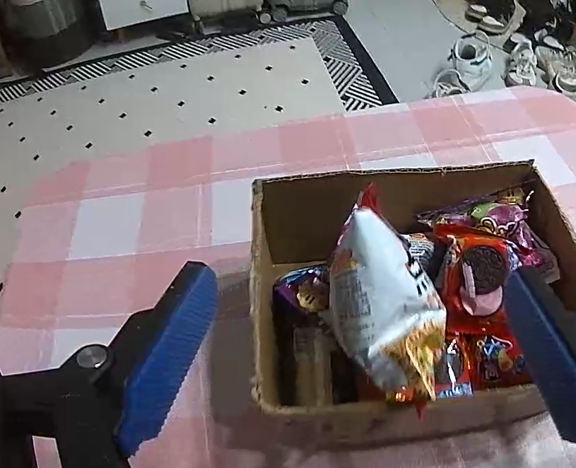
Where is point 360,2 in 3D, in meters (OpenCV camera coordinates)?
(0.292, -0.992, 1.664)

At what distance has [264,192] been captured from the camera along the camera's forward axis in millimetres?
287

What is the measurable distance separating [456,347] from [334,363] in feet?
0.250

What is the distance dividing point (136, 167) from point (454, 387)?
381mm

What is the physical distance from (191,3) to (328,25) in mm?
552

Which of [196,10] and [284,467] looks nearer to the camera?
[284,467]

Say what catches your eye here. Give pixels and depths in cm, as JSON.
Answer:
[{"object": "pink checked tablecloth", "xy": [126, 203], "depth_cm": 42.6}, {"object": "tall silver-white chip bag", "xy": [380, 293], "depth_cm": 17.6}, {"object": "open box", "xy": [286, 215], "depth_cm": 30.3}]

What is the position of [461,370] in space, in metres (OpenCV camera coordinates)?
(0.102, 0.087, 0.242)

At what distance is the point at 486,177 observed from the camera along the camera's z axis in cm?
27.4

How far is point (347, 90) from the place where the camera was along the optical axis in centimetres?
125.0

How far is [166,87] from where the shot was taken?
1349mm

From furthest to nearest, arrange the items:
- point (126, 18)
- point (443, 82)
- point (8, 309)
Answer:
point (126, 18) → point (443, 82) → point (8, 309)

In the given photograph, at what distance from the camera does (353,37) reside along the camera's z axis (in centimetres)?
145.7

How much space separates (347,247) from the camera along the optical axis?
0.184m

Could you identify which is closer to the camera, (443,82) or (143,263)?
(143,263)

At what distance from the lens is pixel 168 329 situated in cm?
9.8

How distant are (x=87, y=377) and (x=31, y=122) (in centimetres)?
157.2

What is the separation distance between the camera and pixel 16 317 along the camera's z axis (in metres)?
0.349
